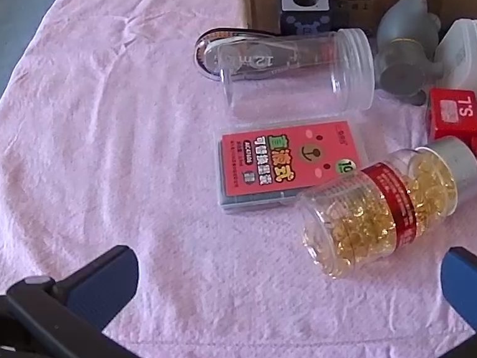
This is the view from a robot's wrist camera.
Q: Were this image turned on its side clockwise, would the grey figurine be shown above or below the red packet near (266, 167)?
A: below
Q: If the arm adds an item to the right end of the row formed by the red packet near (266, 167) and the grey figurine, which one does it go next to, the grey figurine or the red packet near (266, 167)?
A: the grey figurine
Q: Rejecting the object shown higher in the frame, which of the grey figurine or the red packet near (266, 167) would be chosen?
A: the red packet
